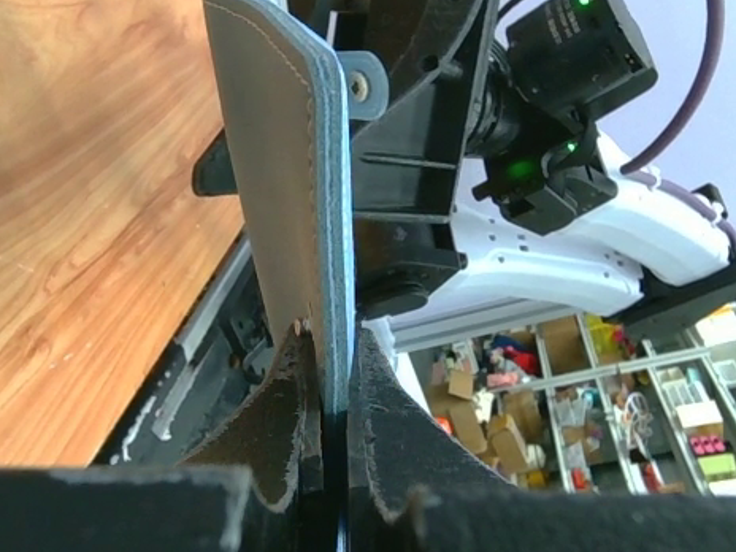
[INFO] the spot at (473,116) observed depth: 285 mm
[INFO] distance camera to the spot at (292,10): 306 mm
[INFO] greater camera distance (the spot at (159,235), the spot at (713,141)): the spot at (713,141)
[INFO] how much farther the spot at (203,57) is than the spot at (608,80): 203 mm
[INFO] depth to the spot at (489,268): 523 mm
